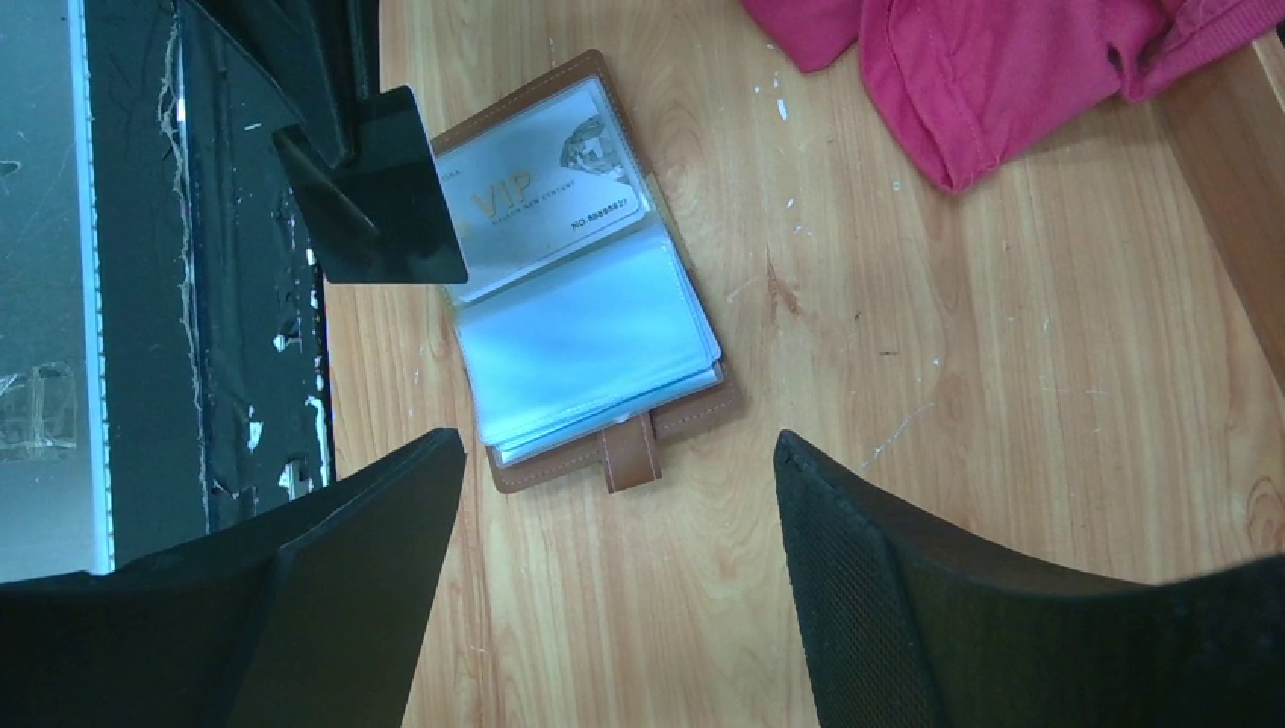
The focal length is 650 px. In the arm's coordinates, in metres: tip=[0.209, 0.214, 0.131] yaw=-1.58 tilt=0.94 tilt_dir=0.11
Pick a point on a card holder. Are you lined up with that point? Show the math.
Card holder: pixel (532, 405)
Going straight down, the gripper lands at: (664, 428)
Error right in the picture ≈ -0.050 m
Error up in the picture ≈ 0.009 m
Picture right, in the arm's axes = (cos(yaw), sin(yaw)) = (cos(-1.58), sin(-1.58)) = (-0.009, -1.000)
Picture up, in the arm's axes = (-sin(yaw), cos(yaw)) = (1.000, -0.009)
Move = error right * picture right + error up * picture up = -0.050 * (-0.009, -1.000) + 0.009 * (1.000, -0.009) = (0.009, 0.050) m
Target = tip + move = (0.209, 0.214) + (0.009, 0.050) = (0.218, 0.264) m
Length of the move = sqrt(0.009^2 + 0.050^2) = 0.051 m
Lined up (within 0.02 m)? 0.051 >= 0.02, so no
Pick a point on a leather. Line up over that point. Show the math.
Leather: pixel (622, 446)
Going straight down, the gripper lands at: (664, 428)
Error right in the picture ≈ -0.015 m
Error up in the picture ≈ -0.007 m
Picture right, in the arm's axes = (cos(yaw), sin(yaw)) = (cos(-1.58), sin(-1.58)) = (-0.009, -1.000)
Picture up, in the arm's axes = (-sin(yaw), cos(yaw)) = (1.000, -0.009)
Move = error right * picture right + error up * picture up = -0.015 * (-0.009, -1.000) + (-0.007) * (1.000, -0.009) = (-0.007, 0.015) m
Target = tip + move = (0.209, 0.214) + (-0.007, 0.015) = (0.202, 0.229) m
Length of the move = sqrt((-0.007)^2 + 0.015^2) = 0.017 m
Lined up before moving (within 0.02 m)? 0.017 < 0.02, so yes
